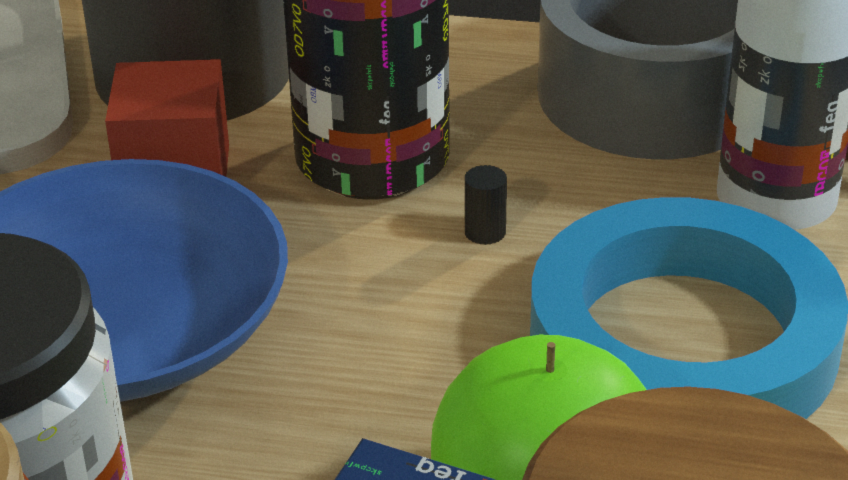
Query: Tell me the distance from the camera to the cube at (169, 113).
Result: ~672 millimetres.
Query: Need the closer of the cap at (485, 204) and the point at (71, 388) to the camera.
Result: The point at (71, 388).
Query: How far away does the point at (510, 369) sit from the point where this was shot?
Result: ~518 millimetres.
Query: please estimate depth for the bowl at (159, 260)
Result: ~660 millimetres.
Query: Compare the depth of the point at (784, 427) and the point at (41, 311); which is closer to the camera?
Result: The point at (784, 427).
Query: From where this photo was taken, how far away is the point at (489, 446)?
Result: ~506 millimetres.
Query: Depth to the point at (525, 294), please.
Result: ~648 millimetres.
Query: Let me check the distance from the point at (784, 427) to the bowl at (159, 260).
Result: ~329 millimetres.
